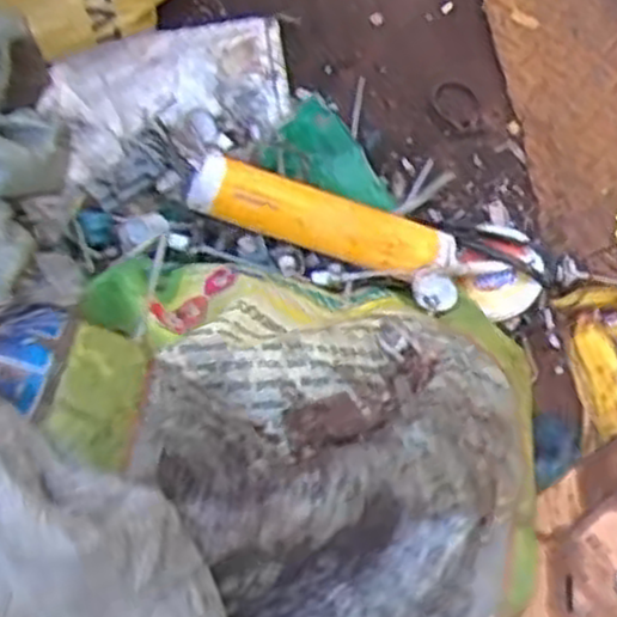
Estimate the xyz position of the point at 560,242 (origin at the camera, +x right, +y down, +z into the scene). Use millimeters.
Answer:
(222, -59, 841)

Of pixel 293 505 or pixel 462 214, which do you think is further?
pixel 462 214

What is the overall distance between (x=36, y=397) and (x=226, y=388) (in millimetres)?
137

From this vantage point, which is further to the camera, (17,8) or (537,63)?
(537,63)

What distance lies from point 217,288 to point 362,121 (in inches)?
11.16

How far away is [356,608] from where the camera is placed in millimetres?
555

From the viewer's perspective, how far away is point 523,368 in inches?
27.53

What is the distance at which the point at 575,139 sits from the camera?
0.879 meters

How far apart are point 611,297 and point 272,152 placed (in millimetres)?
307

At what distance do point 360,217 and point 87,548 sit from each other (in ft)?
1.419

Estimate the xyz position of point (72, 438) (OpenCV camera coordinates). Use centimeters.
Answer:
(-11.0, 6.0, 45.7)

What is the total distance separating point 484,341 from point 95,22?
42.7 cm

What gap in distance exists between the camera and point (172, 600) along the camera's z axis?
428 millimetres

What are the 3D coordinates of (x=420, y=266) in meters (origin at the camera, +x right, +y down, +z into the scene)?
(0.091, -0.035, 0.781)

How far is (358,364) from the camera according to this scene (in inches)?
24.64

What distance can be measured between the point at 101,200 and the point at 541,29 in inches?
17.59

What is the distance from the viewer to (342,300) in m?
0.763

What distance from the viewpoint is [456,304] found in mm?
767

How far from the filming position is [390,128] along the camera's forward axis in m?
0.890

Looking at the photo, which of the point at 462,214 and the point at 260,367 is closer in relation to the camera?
the point at 260,367

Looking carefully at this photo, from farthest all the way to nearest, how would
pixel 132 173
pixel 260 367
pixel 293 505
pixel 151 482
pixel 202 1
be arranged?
pixel 202 1 → pixel 132 173 → pixel 260 367 → pixel 293 505 → pixel 151 482

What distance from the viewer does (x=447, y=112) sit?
90.0cm

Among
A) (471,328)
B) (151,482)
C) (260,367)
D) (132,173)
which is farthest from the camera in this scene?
(132,173)
